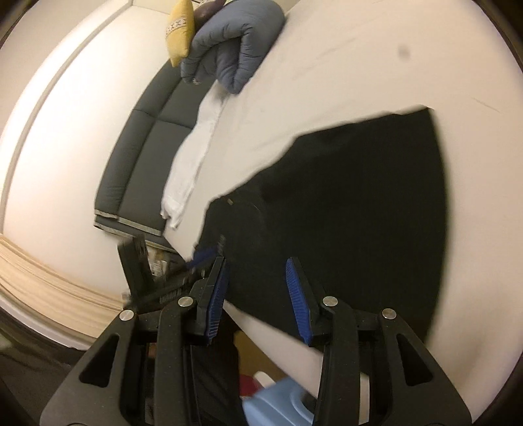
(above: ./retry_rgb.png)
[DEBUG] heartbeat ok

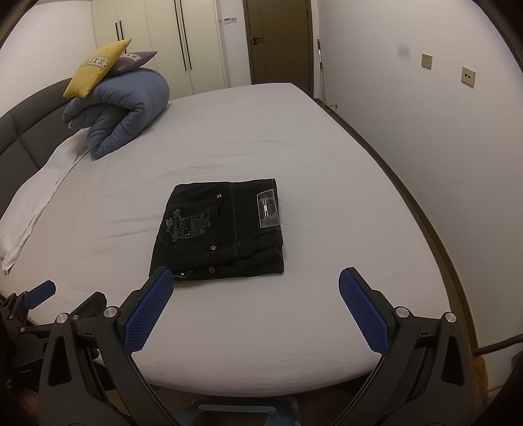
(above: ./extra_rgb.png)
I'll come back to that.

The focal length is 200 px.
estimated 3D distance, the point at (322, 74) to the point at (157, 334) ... 125 in
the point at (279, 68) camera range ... 90 in
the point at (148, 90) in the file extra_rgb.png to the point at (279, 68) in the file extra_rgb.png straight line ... 80 in
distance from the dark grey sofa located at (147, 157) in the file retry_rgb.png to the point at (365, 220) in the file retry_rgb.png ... 78 in
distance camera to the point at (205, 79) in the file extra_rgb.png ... 84 in
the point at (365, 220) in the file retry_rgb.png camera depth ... 9 in
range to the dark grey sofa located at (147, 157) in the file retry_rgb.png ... 67 in
